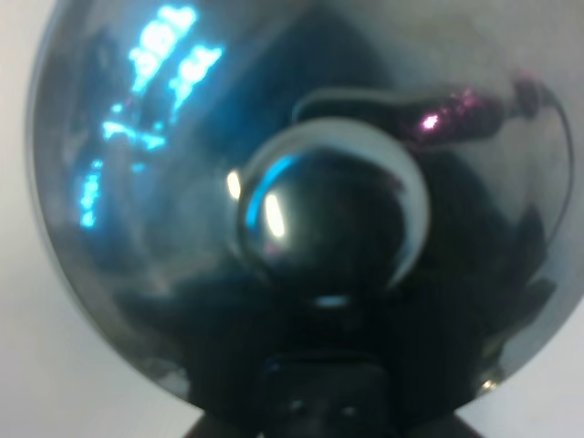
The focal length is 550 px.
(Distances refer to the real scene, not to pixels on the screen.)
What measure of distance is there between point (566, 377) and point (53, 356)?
31.5cm

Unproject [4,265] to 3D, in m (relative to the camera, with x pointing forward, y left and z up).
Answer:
(0.223, 0.115, -0.018)

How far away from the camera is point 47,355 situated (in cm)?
24.4

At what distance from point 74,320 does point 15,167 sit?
7.1 cm

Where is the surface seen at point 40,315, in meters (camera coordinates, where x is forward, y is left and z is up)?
(0.236, 0.106, -0.040)

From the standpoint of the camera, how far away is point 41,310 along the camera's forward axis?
23.6cm

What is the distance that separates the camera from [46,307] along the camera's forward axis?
23.6cm

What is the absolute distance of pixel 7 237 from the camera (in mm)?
218

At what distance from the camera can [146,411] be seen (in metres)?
0.272

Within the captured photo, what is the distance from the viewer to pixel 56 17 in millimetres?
193

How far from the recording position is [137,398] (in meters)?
0.267

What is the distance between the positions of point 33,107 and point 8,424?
0.481 ft

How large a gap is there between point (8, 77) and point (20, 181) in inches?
1.52

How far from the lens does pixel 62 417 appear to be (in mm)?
259

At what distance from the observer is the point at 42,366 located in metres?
0.245

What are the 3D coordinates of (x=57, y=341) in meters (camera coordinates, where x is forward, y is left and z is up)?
(0.243, 0.102, -0.053)
